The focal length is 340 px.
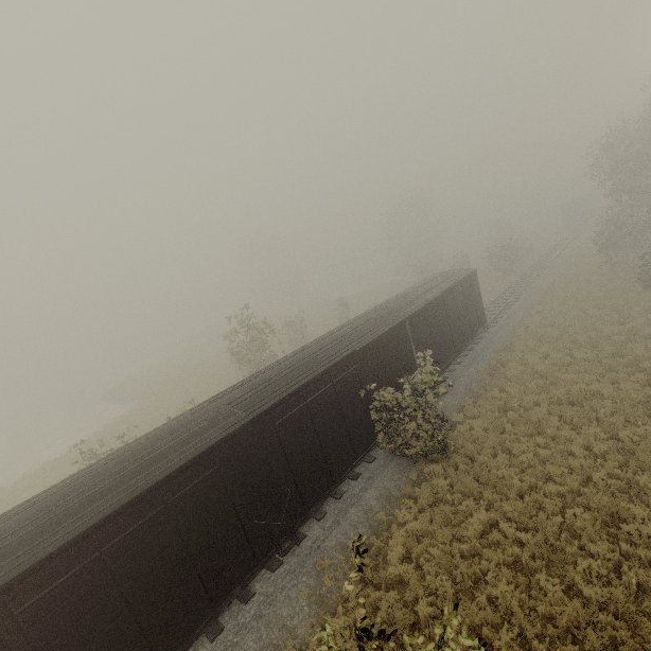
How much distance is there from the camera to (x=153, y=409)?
101ft

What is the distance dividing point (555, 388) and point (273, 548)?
1366 centimetres

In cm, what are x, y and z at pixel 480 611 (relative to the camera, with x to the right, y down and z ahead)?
(357, 657, 774)

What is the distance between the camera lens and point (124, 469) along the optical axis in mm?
8029

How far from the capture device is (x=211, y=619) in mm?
9078

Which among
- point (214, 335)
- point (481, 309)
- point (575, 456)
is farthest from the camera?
point (214, 335)

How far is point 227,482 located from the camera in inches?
339

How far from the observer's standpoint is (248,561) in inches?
350

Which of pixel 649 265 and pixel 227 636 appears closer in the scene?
pixel 227 636

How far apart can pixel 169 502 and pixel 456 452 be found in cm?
1022

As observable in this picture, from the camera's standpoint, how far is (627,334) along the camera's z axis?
17.9 meters

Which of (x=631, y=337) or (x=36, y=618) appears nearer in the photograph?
(x=36, y=618)

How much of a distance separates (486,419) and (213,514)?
11.9 metres

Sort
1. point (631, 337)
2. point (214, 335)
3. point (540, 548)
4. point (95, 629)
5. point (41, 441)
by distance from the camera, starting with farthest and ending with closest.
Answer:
point (214, 335) > point (41, 441) > point (631, 337) > point (540, 548) > point (95, 629)

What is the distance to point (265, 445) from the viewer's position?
31.2 ft

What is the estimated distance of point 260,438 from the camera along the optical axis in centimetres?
939

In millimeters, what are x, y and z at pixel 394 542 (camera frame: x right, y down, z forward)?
(2120, 6621, 10308)

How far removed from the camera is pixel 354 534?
10.7 metres

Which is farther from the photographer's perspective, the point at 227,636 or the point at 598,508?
the point at 598,508

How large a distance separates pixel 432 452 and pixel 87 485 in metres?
11.5
